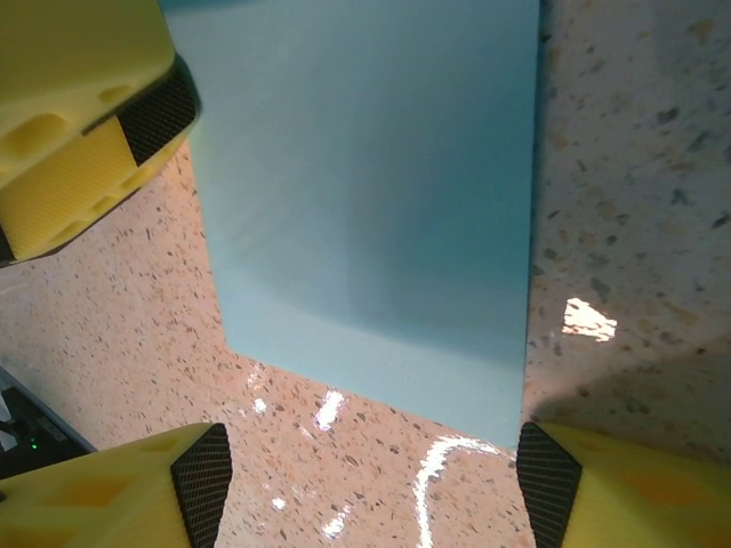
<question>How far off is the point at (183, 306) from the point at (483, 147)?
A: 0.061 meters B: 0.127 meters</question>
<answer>B</answer>
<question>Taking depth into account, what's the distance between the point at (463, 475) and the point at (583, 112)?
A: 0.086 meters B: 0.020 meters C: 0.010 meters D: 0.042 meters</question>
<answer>A</answer>
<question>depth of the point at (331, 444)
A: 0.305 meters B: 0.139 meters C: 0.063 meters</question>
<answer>B</answer>
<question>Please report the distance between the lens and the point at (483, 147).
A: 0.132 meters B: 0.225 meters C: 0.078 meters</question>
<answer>C</answer>
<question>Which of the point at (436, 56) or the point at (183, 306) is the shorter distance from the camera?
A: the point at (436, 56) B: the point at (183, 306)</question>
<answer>A</answer>
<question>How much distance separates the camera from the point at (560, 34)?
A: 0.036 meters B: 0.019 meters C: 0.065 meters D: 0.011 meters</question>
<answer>C</answer>
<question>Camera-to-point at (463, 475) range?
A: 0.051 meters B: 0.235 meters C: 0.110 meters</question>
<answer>C</answer>
